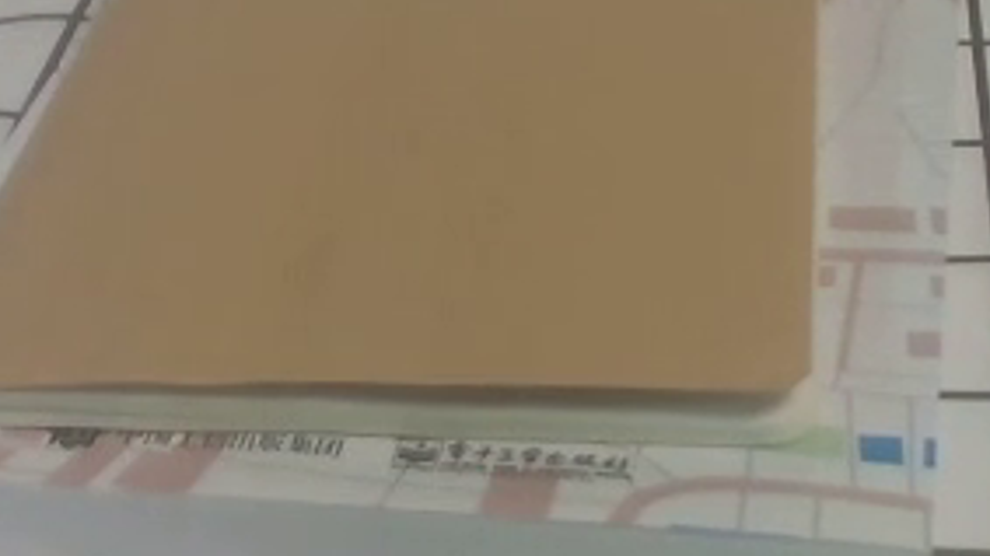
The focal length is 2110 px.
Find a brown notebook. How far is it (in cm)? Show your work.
Pixel: (428, 113)
Endpoints: (40, 121), (813, 95)
Size in pixels = √((813 - 40)² + (121 - 95)²) = 773 px
Real size ≈ 14.0 cm
Distance = focal length · real size / size in pixels = 2110 · 14.0 / 773 = 38.2 cm
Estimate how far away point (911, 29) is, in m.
0.412
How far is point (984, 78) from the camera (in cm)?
43.0
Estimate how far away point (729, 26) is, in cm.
39.2
